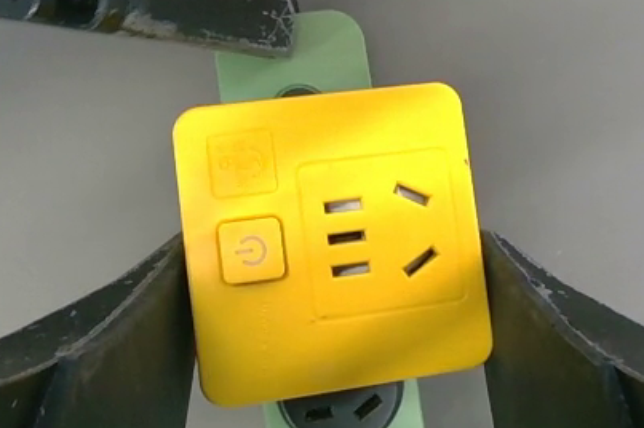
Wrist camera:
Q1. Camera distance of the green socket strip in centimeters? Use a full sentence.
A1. From the viewpoint of this photo, the green socket strip is 18.7 cm away.

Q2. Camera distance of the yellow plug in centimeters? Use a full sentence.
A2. From the viewpoint of this photo, the yellow plug is 12.2 cm away.

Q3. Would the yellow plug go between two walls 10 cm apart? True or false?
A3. True

